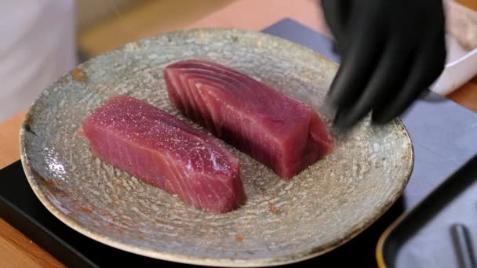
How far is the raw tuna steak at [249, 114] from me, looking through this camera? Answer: It's about 63.9 cm away.
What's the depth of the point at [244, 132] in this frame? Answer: About 64.6 cm.
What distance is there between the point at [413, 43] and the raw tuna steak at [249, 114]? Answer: About 13.9 cm.
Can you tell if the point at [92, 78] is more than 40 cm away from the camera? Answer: Yes.
